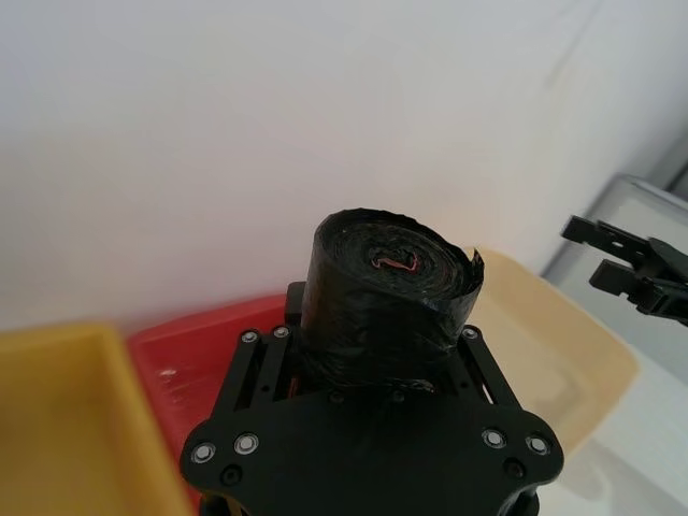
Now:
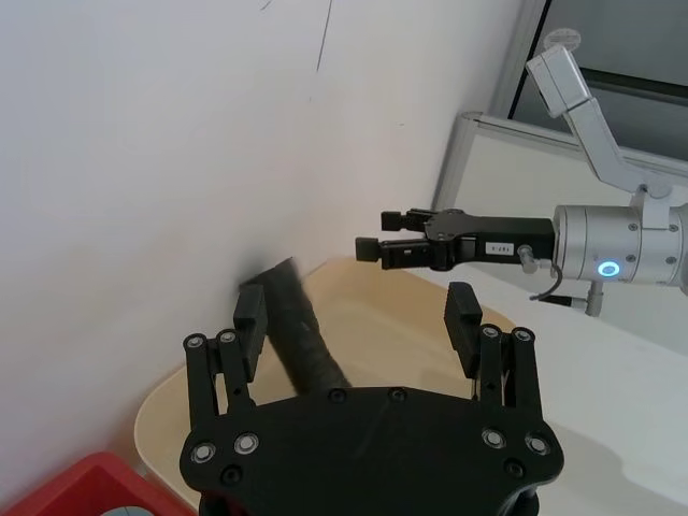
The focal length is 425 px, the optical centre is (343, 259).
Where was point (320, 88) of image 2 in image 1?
[537, 105]
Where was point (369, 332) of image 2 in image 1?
[488, 320]
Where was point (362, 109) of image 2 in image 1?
[553, 134]
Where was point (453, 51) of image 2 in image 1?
[636, 114]
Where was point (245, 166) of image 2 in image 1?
[471, 141]
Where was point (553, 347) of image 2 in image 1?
[649, 401]
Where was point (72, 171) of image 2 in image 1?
[402, 99]
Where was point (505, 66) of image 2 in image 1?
[674, 146]
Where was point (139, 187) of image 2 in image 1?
[420, 126]
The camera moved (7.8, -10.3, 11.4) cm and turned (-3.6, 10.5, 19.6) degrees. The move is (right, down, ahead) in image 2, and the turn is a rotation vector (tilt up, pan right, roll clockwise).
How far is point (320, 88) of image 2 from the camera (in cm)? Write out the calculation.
In image 1: (537, 105)
Lens distortion: small
Without the rotation = (537, 105) rotated by (3.6, -10.5, -19.6) degrees = (391, 41)
Shift in x = 391 − 320 = 71 px
Pixels from centre = 391 − 343 = 48 px
Depth = (focal length × move right − pixels from centre × move ahead) ÷ shift = (425 × 7.8 − 48 × 11.4) ÷ 71 = (3315 − 547.2) ÷ 71 = 2767.8 ÷ 71 = 39.0 cm
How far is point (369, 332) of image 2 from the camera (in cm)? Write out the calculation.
In image 1: (488, 320)
Lens distortion: small
Without the rotation = (488, 320) rotated by (3.6, -10.5, -19.6) degrees = (413, 255)
Shift in y = 255 − 332 = -77 px
Pixels from centre = 255 − 259 = -4 px
Depth = (focal length × move down − pixels from centre × move ahead) ÷ shift = (425 × (-10.3) − (-4) × 11.4) ÷ (-77) = (-4377.5 − (-45.6)) ÷ (-77) = -4331.9 ÷ (-77) = 56.3 cm
